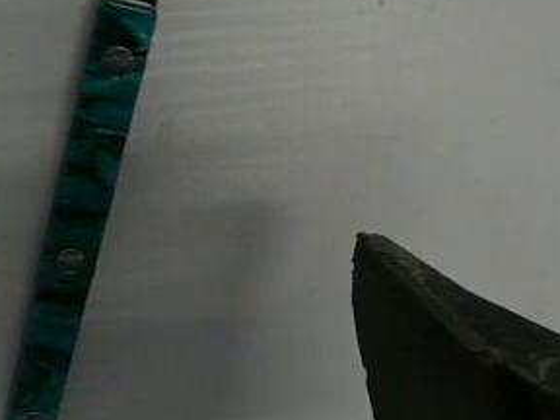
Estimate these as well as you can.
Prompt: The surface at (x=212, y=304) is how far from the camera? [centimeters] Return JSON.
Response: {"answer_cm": 19.1}

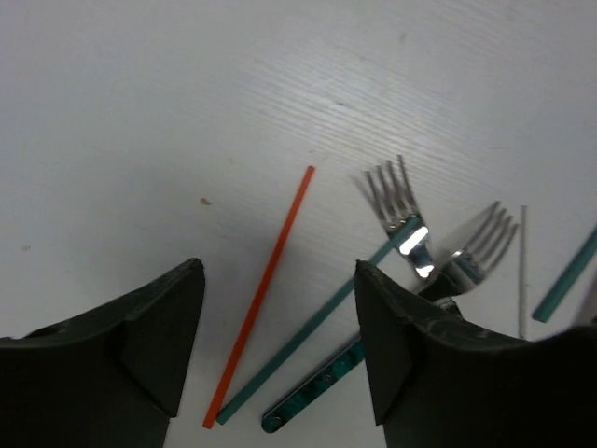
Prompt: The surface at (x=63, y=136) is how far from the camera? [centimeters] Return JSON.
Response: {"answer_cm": 22.2}

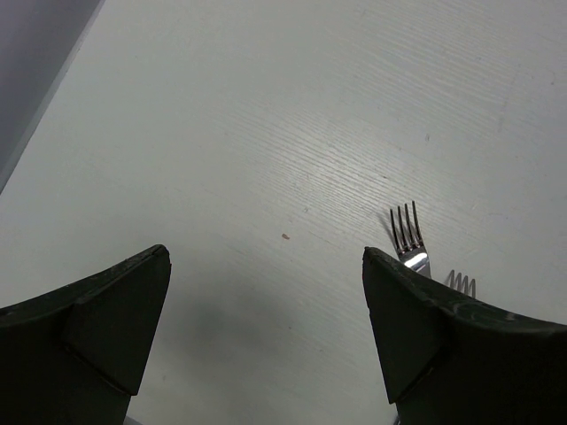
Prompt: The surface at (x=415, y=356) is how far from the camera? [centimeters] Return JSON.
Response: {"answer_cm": 9.1}

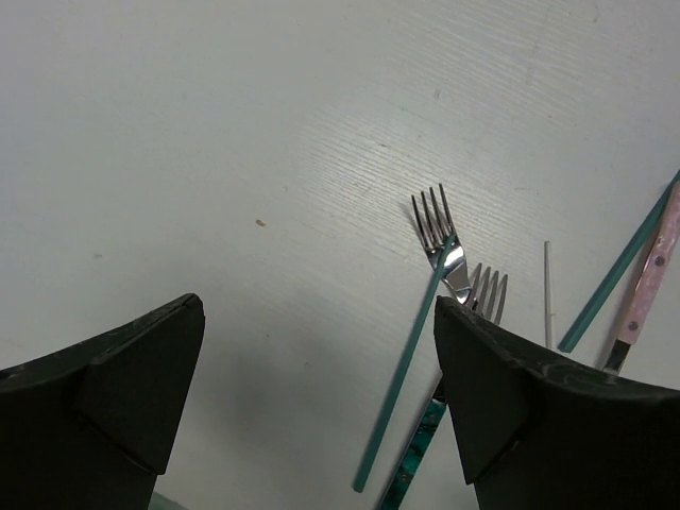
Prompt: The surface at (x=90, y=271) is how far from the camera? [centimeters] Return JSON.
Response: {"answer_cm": 29.9}

